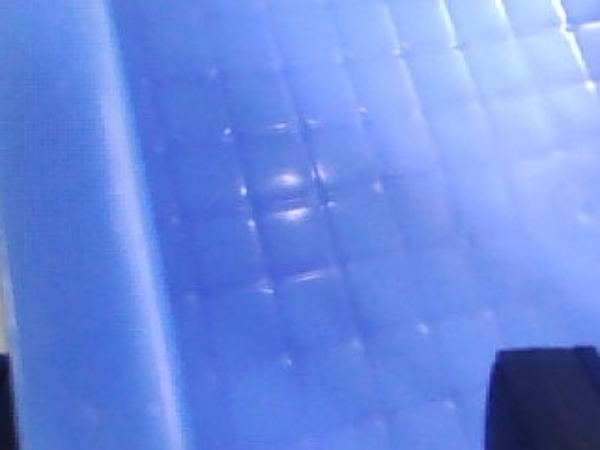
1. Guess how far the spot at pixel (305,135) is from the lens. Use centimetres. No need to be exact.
27 centimetres.
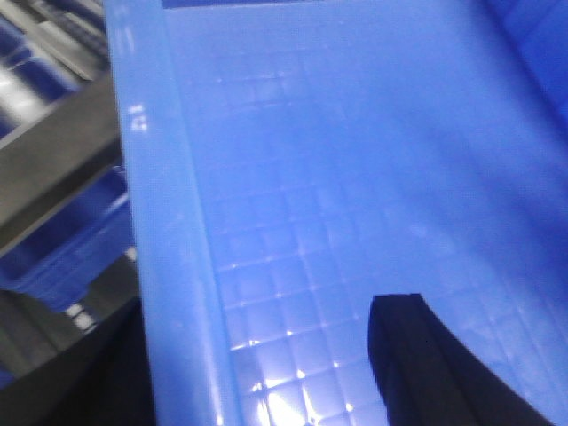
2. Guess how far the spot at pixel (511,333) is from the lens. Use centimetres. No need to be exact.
26 centimetres.
